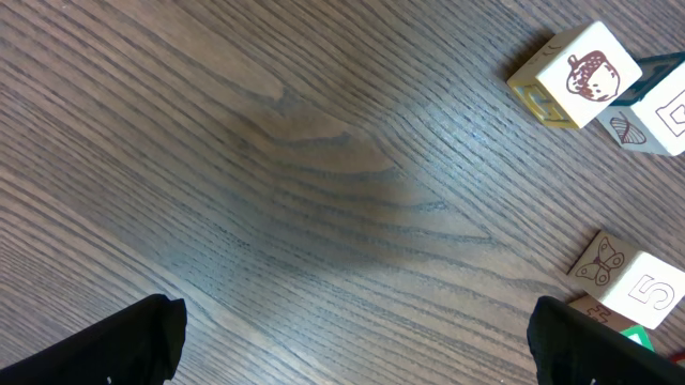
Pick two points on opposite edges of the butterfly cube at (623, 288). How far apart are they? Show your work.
Physical size ≈ 3.0 cm
Edge pixels: (612, 309), (643, 252)
Apparent size = sqrt((643 - 612)^2 + (309 - 252)^2) = 65 px
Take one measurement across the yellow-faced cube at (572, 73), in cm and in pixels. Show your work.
Physical size ≈ 3.7 cm
Edge pixels: (546, 43), (603, 108)
Apparent size = sqrt((603 - 546)^2 + (108 - 43)^2) = 86 px
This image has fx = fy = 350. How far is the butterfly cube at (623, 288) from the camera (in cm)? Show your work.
Distance = focal length * physical size / apparent size = 350 * 3.0 / 65 = 16.2 cm
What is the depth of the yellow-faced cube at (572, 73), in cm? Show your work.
Distance = focal length * physical size / apparent size = 350 * 3.7 / 86 = 15.1 cm
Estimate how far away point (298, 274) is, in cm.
19.5
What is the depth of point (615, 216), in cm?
18.3
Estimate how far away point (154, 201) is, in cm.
18.7
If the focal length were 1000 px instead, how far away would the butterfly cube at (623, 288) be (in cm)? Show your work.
Distance = focal length * physical size / apparent size = 1000 * 3.0 / 65 = 46.2 cm
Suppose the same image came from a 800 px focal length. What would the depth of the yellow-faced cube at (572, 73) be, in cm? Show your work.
Distance = focal length * physical size / apparent size = 800 * 3.7 / 86 = 34.4 cm
